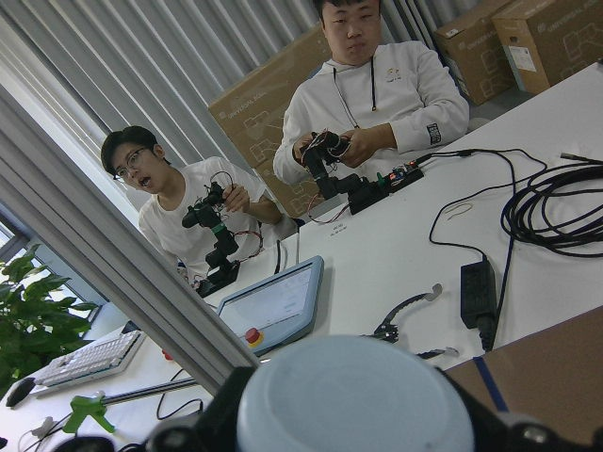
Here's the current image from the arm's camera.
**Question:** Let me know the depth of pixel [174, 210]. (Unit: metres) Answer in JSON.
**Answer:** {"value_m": 1.52}

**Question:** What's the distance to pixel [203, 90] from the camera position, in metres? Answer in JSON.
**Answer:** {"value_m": 3.18}

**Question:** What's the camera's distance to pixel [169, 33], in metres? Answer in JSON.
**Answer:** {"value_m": 3.00}

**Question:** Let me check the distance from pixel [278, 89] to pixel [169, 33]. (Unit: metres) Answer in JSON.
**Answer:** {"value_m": 0.93}

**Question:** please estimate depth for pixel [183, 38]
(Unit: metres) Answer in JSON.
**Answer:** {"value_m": 3.01}

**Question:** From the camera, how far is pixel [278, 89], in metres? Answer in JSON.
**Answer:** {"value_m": 2.75}

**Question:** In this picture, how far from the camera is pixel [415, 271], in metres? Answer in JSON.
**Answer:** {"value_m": 0.81}

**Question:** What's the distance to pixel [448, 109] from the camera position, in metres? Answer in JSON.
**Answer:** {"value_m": 1.31}

